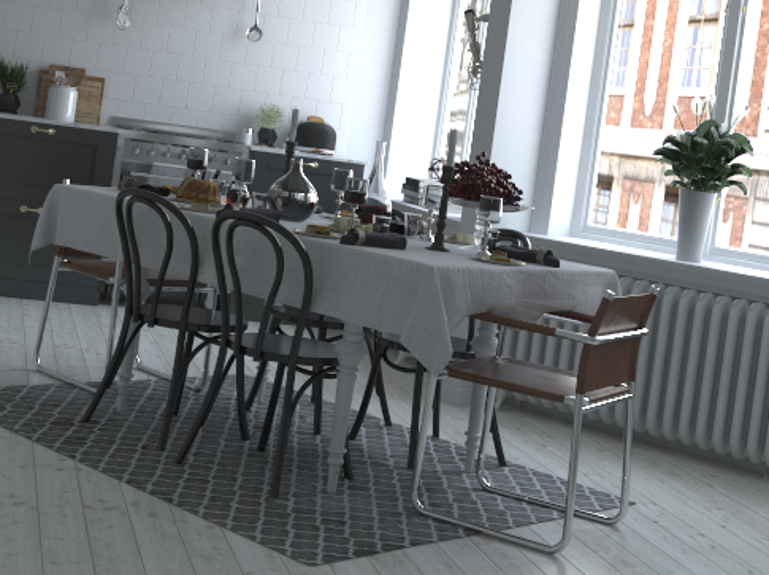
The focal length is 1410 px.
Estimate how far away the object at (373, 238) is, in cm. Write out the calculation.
Edge pixels: (341, 236), (407, 242)
Real span ≈ 22.3 cm
Apparent span = √((407 − 341)² + (242 − 236)²) = 66 px
Distance = focal length × real span / apparent span = 1410 × 22.3 / 66 = 476.4 cm
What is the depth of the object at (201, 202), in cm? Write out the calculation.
Edge pixels: (174, 201), (223, 202)
Real span ≈ 19.7 cm
Apparent span = √((223 − 174)² + (202 − 201)²) = 49 px
Distance = focal length × real span / apparent span = 1410 × 19.7 / 49 = 566.9 cm
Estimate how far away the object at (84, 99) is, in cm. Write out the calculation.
Edge pixels: (36, 88), (103, 99)
Real span ≈ 41.5 cm
Apparent span = √((103 − 36)² + (99 − 88)²) = 68 px
Distance = focal length × real span / apparent span = 1410 × 41.5 / 68 = 860.5 cm
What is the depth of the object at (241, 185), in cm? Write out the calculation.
Edge pixels: (242, 158), (240, 208)
Real span ≈ 19.0 cm
Apparent span = √((242 − 240)² + (208 − 158)²) = 50 px
Distance = focal length × real span / apparent span = 1410 × 19.0 / 50 = 535.8 cm
